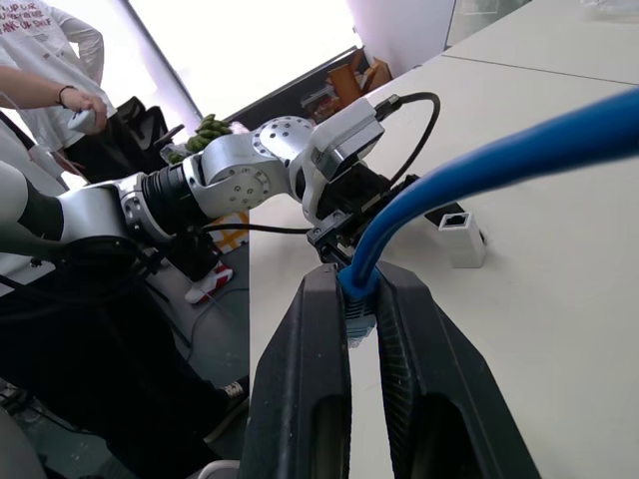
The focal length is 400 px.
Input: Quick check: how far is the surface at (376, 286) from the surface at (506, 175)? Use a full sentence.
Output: distance from the surface at (376, 286) to the surface at (506, 175) is roughly 41 mm
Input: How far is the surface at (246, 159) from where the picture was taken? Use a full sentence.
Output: Measured from the camera, the surface at (246, 159) is 344 mm away.
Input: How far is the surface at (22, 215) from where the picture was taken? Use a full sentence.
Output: From where the picture was taken, the surface at (22, 215) is about 294 mm away.
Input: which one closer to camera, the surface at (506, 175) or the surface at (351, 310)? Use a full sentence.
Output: Of the surface at (351, 310) and the surface at (506, 175), the one nearer the lens is the surface at (506, 175).
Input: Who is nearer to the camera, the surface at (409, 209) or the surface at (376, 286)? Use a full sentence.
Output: Measured from the camera, the closer of the surface at (409, 209) and the surface at (376, 286) is the surface at (409, 209).
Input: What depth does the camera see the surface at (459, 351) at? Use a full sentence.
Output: The z-distance from the camera to the surface at (459, 351) is 66 mm.
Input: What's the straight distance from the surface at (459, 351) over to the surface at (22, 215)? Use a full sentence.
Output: The direct distance between the surface at (459, 351) and the surface at (22, 215) works out to 335 mm.
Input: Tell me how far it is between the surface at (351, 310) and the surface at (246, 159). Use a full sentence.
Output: Measured in 3D, the distance from the surface at (351, 310) to the surface at (246, 159) is 276 mm.
